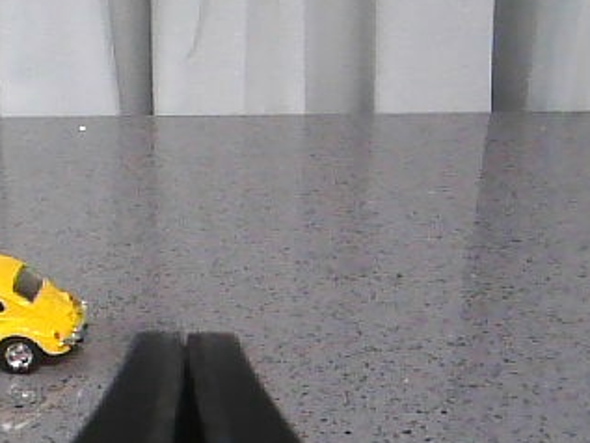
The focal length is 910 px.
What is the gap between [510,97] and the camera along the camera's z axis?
31.43 inches

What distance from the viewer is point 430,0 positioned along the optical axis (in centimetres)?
73.9

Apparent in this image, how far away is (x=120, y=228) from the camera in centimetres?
52.9

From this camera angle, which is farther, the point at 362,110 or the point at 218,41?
the point at 362,110

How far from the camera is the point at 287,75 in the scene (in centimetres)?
75.4

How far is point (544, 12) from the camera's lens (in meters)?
0.761

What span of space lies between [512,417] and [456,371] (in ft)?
0.118

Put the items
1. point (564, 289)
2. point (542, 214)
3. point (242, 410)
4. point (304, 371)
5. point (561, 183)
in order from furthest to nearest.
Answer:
point (561, 183), point (542, 214), point (564, 289), point (304, 371), point (242, 410)

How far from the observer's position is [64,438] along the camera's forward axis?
1.106 ft

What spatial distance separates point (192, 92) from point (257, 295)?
1.118 ft

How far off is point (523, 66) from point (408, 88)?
0.098m

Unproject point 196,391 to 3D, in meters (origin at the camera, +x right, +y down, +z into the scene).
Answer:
(-0.010, 0.018, 0.096)

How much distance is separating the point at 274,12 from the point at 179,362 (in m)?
0.655

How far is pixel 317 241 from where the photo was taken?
520mm

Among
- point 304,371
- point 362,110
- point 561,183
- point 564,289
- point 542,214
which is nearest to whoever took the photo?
point 304,371

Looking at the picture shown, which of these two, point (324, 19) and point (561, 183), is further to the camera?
point (324, 19)

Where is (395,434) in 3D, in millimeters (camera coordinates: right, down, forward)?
(36, 78, 351)

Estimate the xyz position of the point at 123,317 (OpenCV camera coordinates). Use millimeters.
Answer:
(-80, 45, 427)

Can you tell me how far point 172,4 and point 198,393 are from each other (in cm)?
66.1

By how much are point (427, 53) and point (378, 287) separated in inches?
13.45

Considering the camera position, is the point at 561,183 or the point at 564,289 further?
the point at 561,183

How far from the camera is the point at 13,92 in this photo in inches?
29.51

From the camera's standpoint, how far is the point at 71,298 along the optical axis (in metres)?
0.408
